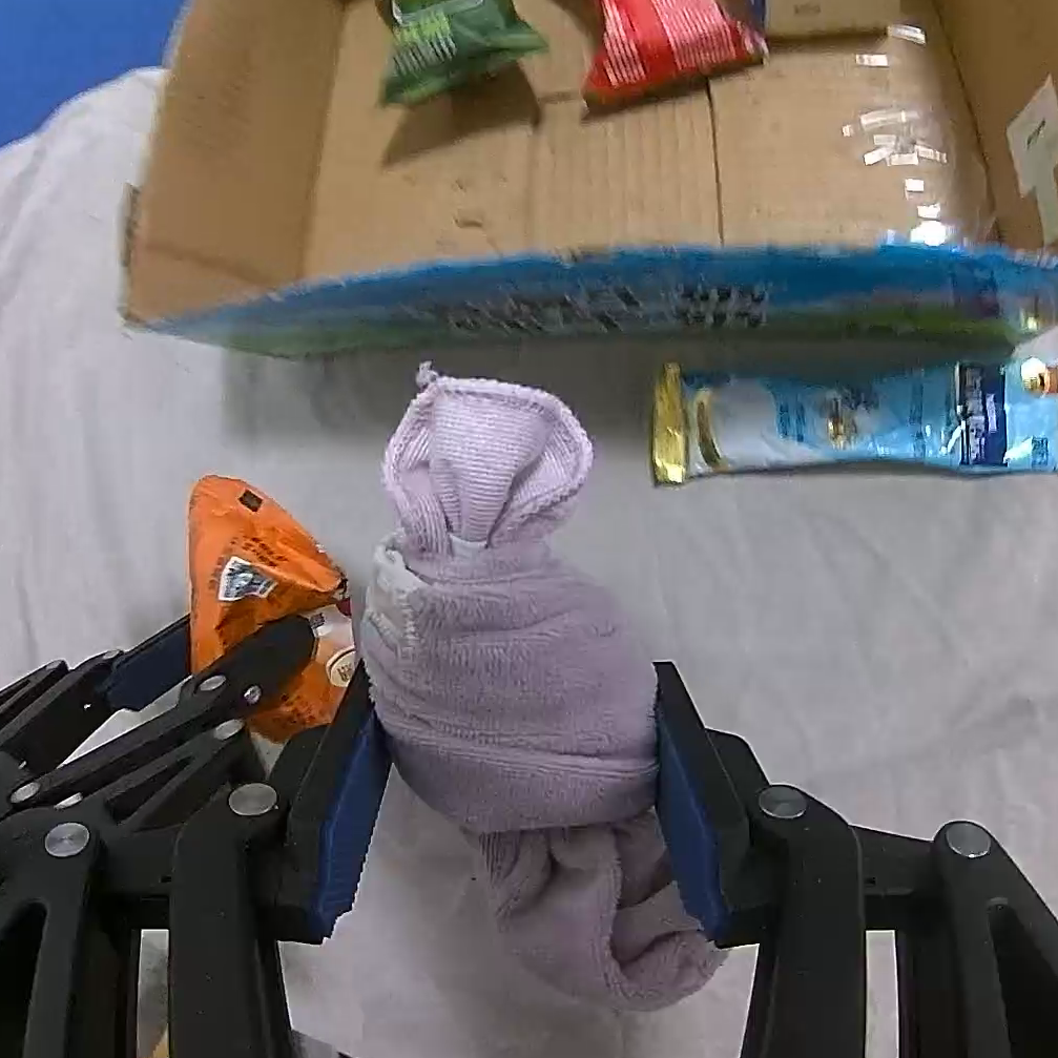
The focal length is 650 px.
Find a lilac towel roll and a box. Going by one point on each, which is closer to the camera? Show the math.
Lilac towel roll: at (511, 680), depth ≈ 9.8 cm
Box: at (301, 215), depth ≈ 28.8 cm
Compare the depths: 9.8 < 28.8
Closer: lilac towel roll
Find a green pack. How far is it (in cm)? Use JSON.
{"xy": [447, 2], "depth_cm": 22.2}
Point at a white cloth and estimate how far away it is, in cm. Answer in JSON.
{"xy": [1054, 661], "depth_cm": 18.9}
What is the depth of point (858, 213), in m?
0.21
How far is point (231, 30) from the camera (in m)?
0.22
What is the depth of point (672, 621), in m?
0.24
